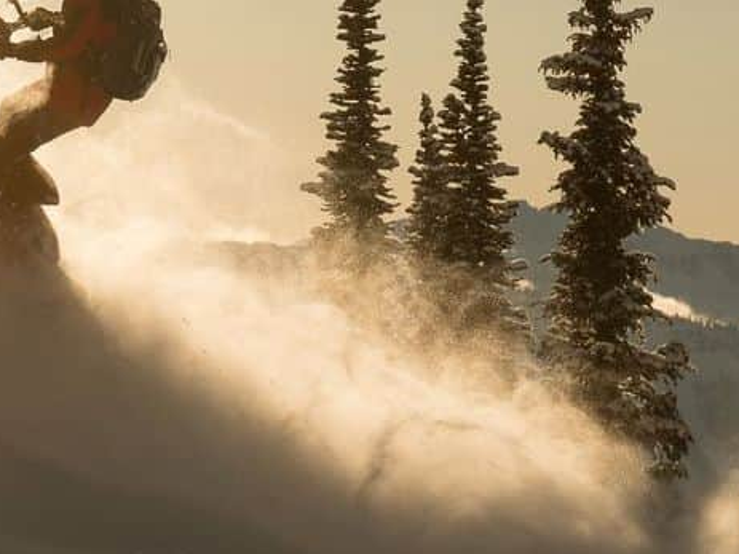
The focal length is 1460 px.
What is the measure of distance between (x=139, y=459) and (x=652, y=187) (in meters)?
18.8

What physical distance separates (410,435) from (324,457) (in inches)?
76.0

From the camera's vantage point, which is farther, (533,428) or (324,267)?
(324,267)

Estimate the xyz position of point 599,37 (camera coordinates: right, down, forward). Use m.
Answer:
(5.26, -5.47, 33.28)

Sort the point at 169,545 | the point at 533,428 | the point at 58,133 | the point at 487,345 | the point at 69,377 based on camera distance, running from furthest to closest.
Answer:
the point at 487,345 > the point at 533,428 > the point at 58,133 > the point at 69,377 > the point at 169,545

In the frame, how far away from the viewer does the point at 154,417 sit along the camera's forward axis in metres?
18.6

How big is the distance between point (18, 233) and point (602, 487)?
10020 mm

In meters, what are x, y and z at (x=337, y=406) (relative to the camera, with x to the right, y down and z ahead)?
(-0.46, 1.88, 21.34)

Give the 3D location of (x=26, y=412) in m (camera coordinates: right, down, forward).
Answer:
(-4.00, 1.58, 17.26)

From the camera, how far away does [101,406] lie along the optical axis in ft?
60.0

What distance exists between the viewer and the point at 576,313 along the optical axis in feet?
109

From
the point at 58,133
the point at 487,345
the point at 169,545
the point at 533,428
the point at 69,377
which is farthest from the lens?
the point at 487,345

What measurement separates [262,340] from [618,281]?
12.0 m

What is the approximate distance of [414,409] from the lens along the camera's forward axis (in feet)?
74.6

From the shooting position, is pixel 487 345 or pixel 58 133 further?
pixel 487 345

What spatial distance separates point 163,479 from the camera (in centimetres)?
1684

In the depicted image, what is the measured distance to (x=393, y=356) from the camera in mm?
30967

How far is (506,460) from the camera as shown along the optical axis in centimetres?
2117

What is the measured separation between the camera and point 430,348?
44.0 m

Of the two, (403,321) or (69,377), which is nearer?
(69,377)

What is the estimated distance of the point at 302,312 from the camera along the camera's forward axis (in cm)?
2662

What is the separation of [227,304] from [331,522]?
752 centimetres

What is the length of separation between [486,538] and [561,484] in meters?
3.99
